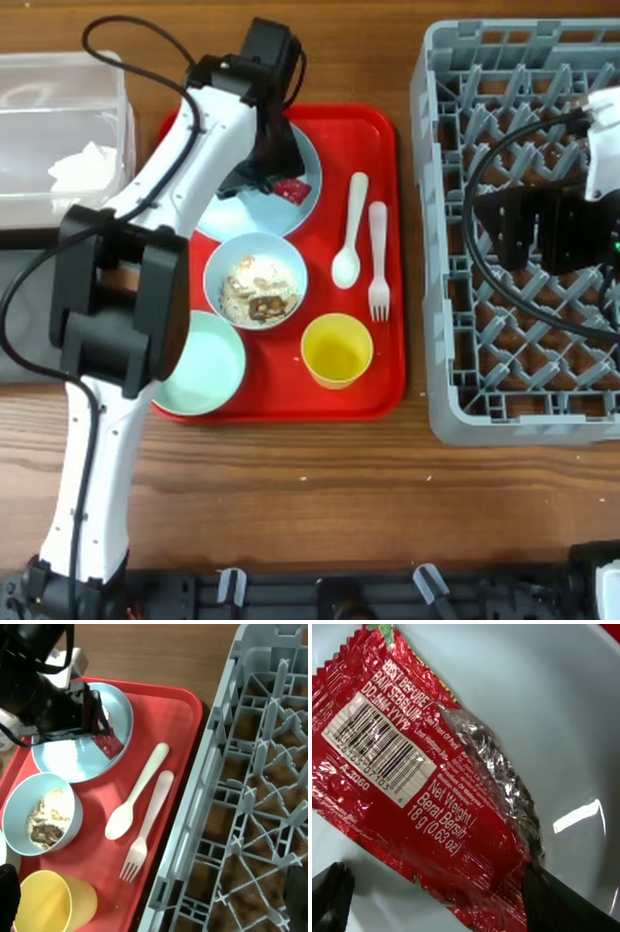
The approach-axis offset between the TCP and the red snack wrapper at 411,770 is 8 millimeters.
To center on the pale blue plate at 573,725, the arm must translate right.
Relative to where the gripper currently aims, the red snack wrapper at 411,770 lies 7 millimeters to the left and 37 millimeters up.
